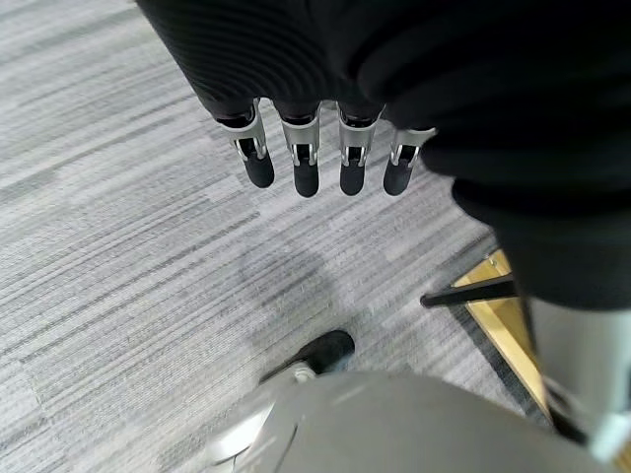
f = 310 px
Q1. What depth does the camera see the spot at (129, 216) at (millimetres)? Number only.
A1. 582

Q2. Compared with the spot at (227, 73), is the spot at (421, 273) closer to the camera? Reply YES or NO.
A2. NO

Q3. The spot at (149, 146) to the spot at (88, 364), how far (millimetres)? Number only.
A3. 417

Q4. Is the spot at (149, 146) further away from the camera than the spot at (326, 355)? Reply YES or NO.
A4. YES

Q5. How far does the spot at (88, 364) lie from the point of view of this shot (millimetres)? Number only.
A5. 509

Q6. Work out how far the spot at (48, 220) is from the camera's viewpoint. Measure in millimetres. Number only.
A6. 559

